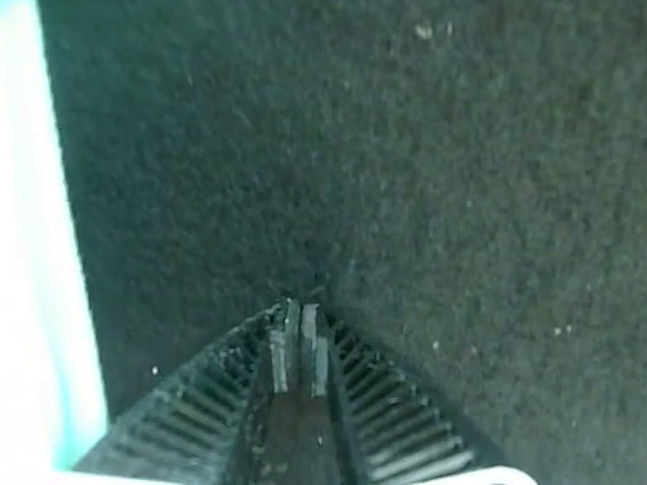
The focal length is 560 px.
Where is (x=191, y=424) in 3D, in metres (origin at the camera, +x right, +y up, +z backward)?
(-0.022, -0.030, -0.094)

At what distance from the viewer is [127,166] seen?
0.127 meters

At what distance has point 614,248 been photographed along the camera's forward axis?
0.122m

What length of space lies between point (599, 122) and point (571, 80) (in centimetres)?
1.1

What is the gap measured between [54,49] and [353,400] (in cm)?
9.3

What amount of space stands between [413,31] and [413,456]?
7.9cm

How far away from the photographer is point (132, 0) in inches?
4.54

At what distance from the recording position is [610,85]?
0.367ft

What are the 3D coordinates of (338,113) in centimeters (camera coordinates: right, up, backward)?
(0.3, 2.7, -11.9)

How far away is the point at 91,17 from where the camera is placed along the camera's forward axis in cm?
11.6

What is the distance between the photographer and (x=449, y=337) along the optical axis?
134 mm

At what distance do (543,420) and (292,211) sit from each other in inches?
3.16

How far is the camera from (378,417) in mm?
95

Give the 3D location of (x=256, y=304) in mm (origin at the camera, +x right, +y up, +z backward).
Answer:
(-16, -15, -134)

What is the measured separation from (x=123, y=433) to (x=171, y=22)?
0.265 ft

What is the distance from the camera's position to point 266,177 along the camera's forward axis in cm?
12.5

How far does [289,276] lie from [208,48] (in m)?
0.054

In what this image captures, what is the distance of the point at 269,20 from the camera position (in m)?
0.114
